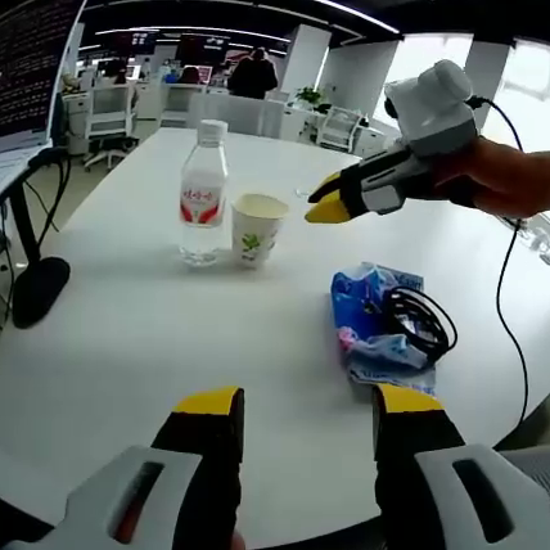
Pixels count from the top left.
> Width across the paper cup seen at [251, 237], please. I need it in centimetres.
I'd say 5.2 cm.
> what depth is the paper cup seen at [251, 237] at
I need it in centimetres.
The camera is 31.4 cm from the paper cup seen at [251, 237].
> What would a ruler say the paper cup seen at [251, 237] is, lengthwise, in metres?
0.094 m, roughly.
